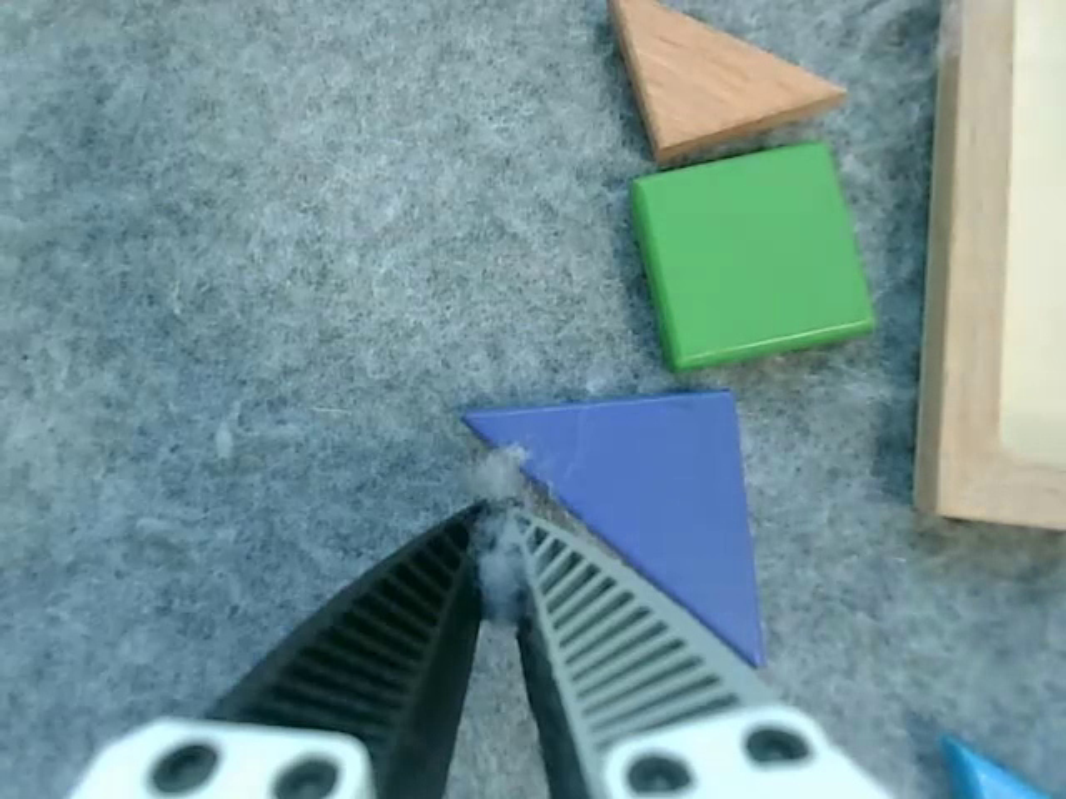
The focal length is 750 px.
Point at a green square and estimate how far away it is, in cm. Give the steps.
Location: (745, 237)
Edges: (649, 278), (853, 234)
Apparent span = √((853 - 649)² + (278 - 234)²) = 209 px
True span ≈ 3.5 cm
Distance from the camera = focal length × true span / apparent span = 750 × 3.5 / 209 = 12.6 cm
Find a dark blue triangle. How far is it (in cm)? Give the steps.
Location: (645, 466)
Edges: (609, 544), (732, 400)
Apparent span = √((732 - 609)² + (544 - 400)²) = 189 px
True span ≈ 3.2 cm
Distance from the camera = focal length × true span / apparent span = 750 × 3.2 / 189 = 12.7 cm
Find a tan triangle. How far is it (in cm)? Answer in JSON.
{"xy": [708, 87], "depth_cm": 13.4}
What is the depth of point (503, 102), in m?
0.15
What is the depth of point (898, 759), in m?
0.13
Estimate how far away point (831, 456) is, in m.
0.13
